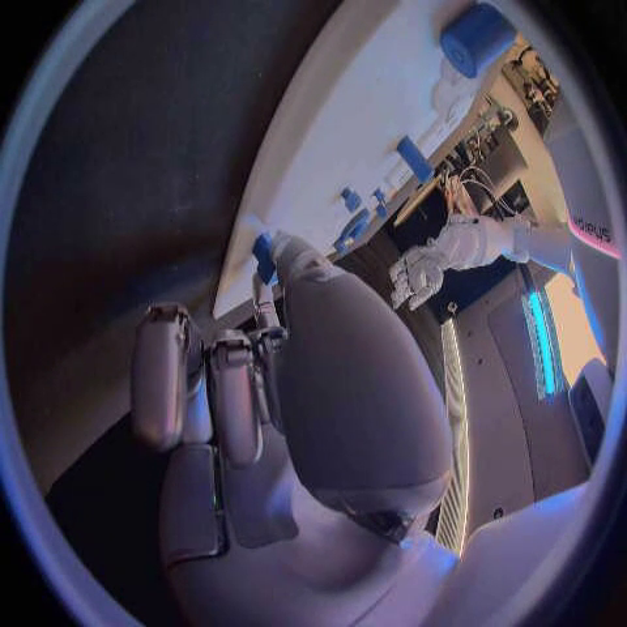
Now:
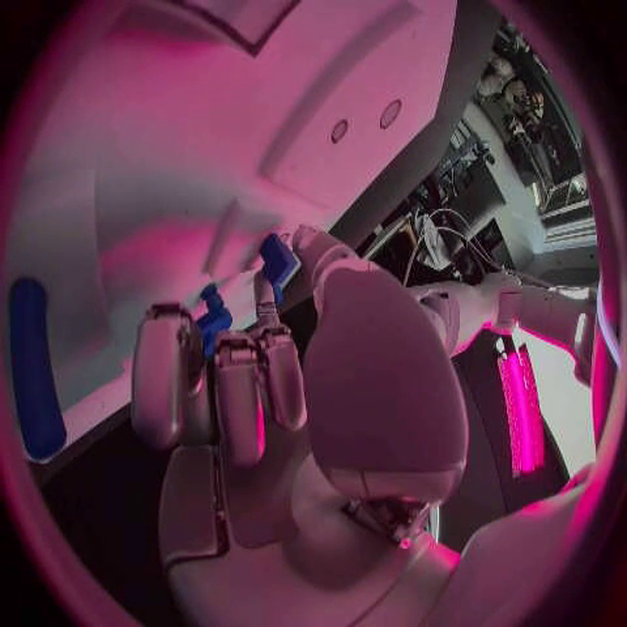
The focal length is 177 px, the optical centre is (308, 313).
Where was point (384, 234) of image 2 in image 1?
[417, 195]
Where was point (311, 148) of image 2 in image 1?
[430, 140]
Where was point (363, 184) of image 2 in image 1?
[431, 153]
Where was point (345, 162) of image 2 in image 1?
[432, 144]
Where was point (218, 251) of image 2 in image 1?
[394, 173]
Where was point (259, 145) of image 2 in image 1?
[420, 137]
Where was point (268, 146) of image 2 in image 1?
[421, 137]
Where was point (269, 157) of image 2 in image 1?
[420, 141]
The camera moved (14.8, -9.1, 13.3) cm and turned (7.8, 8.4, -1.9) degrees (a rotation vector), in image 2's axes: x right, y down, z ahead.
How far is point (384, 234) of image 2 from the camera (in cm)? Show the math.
Same point in image 1: (417, 195)
Lens distortion: too large to triangulate
Depth by eye ~ 139.0 cm
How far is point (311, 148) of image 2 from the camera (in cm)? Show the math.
Same point in image 1: (430, 140)
Lens distortion: too large to triangulate
Depth by eye ~ 8.1 cm
